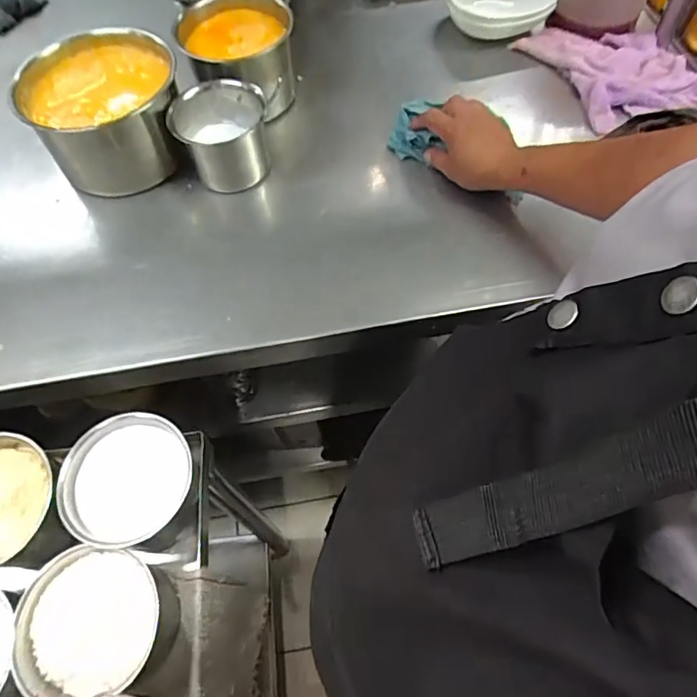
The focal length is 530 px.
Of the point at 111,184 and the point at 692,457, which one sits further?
the point at 111,184

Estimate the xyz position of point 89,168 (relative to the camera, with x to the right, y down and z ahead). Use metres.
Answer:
(-0.323, -0.224, 0.643)

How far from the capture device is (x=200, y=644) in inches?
19.20

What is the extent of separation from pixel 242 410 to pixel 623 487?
745mm

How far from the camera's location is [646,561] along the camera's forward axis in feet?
0.61

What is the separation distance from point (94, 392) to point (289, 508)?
834 mm

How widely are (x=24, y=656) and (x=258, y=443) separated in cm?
68.8

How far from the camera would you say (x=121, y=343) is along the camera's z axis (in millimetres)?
580

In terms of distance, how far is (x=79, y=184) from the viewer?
0.66 metres

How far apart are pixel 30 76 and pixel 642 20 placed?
890mm

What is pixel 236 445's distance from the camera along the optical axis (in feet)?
3.65

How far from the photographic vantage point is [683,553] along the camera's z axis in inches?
6.79

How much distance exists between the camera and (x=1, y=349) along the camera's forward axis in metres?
0.57

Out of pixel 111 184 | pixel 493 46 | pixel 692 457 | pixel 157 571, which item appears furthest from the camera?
pixel 493 46

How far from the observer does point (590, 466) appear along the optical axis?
0.18 metres

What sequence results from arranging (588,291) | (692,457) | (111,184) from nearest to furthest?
(692,457) < (588,291) < (111,184)

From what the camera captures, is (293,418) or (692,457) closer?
(692,457)

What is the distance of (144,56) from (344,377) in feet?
1.77

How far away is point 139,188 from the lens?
68.1 cm

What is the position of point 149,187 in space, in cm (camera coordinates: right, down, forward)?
(-26.1, -21.3, 68.2)

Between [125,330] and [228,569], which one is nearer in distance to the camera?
[125,330]

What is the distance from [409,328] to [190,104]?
387 mm

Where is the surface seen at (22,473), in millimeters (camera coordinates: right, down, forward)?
(-311, 118, 506)
